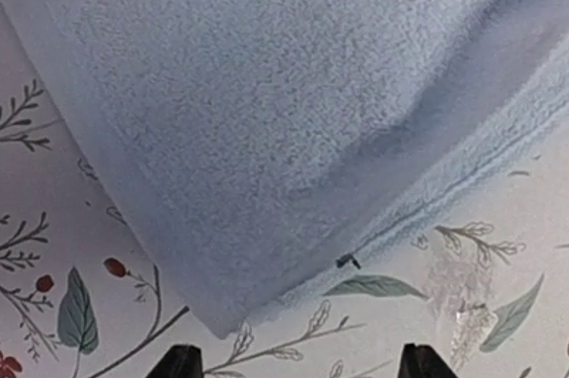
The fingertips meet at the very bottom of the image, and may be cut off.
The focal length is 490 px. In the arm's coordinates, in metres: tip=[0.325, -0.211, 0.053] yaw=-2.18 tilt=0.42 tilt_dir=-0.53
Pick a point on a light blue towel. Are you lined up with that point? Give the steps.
Light blue towel: pixel (299, 7)
Going straight down, the gripper lands at: (307, 285)
Gap right in the image ≈ -0.003 m
Gap up in the image ≈ 0.085 m
Image right, in the arm's axes = (cos(yaw), sin(yaw)) = (cos(-2.18), sin(-2.18)) = (-0.572, -0.820)
Image up, in the arm's axes = (-sin(yaw), cos(yaw)) = (0.820, -0.572)
Move = gap right × image right + gap up × image up = -0.003 × (-0.572, -0.820) + 0.085 × (0.820, -0.572) = (0.071, -0.046) m
Target = tip + move = (0.325, -0.211) + (0.071, -0.046) = (0.396, -0.257) m
Length of the move = √(0.071² + (-0.046)²) = 0.085 m
Lined up (within 0.02 m)? 0.085 ≥ 0.02, so no
